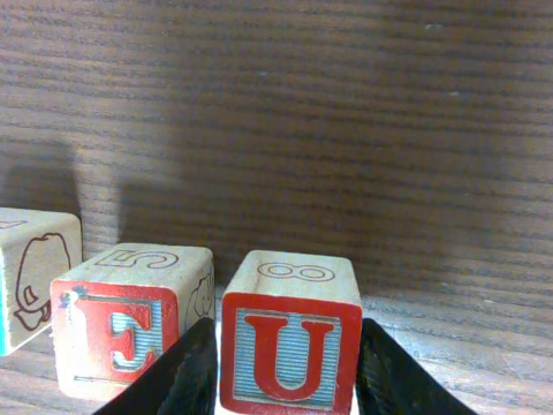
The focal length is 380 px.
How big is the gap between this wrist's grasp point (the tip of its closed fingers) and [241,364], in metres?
0.017

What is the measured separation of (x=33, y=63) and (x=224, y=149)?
0.194 ft

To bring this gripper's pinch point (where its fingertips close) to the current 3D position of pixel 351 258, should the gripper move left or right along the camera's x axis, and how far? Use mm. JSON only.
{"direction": "right", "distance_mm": 21}

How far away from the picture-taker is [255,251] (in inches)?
4.12

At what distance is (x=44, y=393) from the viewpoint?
4.97 inches

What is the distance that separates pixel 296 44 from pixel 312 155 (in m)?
0.029

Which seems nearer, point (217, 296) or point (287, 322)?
point (287, 322)

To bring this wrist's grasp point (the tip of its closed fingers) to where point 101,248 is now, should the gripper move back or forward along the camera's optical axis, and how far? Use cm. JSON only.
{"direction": "forward", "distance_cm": 1.9}

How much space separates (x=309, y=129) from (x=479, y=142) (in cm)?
4.5

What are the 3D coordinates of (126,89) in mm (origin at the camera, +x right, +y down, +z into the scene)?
(-42, -33, 104)

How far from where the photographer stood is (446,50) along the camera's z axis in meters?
0.093

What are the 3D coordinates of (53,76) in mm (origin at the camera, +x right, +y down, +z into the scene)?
(-63, -37, 106)

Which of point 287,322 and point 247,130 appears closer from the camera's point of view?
point 287,322

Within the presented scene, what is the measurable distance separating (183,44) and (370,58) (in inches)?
1.95

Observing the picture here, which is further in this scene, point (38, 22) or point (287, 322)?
point (38, 22)

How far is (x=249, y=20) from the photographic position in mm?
97

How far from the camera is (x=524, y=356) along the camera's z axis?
0.106 metres

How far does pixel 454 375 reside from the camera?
109 millimetres

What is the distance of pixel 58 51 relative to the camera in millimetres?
104

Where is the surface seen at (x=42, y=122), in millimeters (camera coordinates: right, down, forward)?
(-68, -25, 109)

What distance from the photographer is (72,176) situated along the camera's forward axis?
0.111m

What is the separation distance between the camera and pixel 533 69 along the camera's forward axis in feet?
0.302

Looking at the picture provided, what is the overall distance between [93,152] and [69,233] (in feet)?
0.079

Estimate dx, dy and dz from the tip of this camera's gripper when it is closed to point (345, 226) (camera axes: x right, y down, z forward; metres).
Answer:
(0.019, -0.028, 0.009)

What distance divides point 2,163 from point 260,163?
0.257ft
